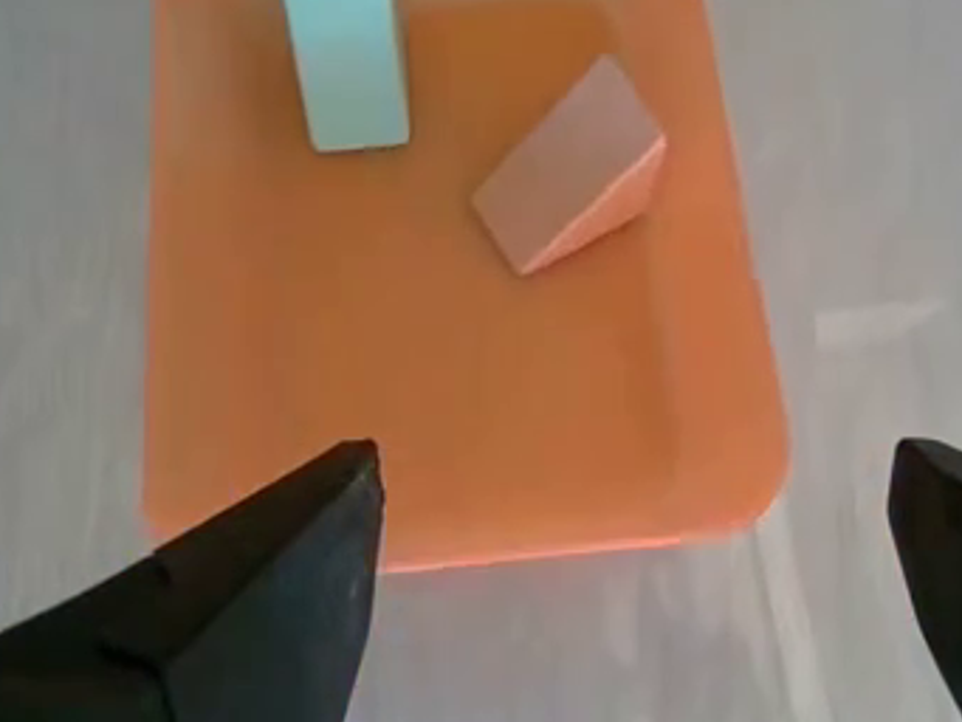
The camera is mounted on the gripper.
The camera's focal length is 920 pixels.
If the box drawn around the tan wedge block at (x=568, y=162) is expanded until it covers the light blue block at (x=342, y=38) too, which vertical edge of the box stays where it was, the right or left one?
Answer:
Right
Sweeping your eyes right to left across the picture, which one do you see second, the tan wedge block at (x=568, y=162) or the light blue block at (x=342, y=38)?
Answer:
The light blue block
